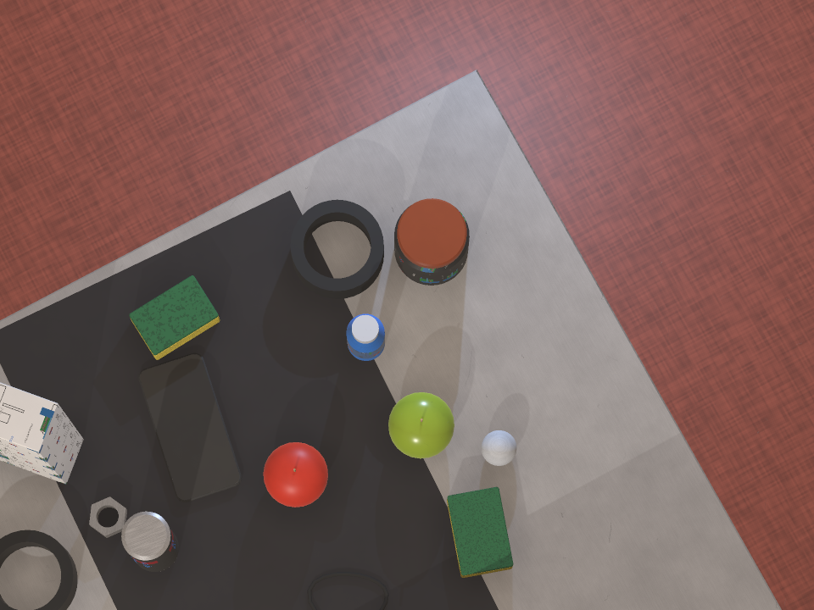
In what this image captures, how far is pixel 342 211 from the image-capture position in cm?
350.5

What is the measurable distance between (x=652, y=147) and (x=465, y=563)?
1.10 m

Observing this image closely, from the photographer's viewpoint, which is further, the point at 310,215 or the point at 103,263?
the point at 103,263

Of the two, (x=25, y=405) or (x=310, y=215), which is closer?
(x=25, y=405)

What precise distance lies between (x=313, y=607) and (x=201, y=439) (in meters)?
0.23

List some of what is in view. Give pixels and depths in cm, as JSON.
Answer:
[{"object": "bottle", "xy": [365, 337], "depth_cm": 343.6}, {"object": "nut", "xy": [97, 511], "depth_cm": 347.1}]

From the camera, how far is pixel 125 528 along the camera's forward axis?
335.5 centimetres

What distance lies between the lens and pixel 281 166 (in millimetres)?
4374

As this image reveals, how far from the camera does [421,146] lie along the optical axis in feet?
11.71

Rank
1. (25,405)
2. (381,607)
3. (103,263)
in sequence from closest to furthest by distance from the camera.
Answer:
(25,405) < (381,607) < (103,263)

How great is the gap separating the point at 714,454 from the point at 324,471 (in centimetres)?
99.3

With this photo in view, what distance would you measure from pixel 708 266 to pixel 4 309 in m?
0.98

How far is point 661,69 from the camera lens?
4.40 metres

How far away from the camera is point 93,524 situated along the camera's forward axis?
3468 millimetres

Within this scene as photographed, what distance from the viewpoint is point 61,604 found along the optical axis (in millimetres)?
3424

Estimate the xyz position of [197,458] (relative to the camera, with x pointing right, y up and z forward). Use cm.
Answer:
(-23.5, -17.2, 349.4)

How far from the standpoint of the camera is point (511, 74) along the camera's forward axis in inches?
173.16

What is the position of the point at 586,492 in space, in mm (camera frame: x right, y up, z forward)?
(201, -211, 3496)
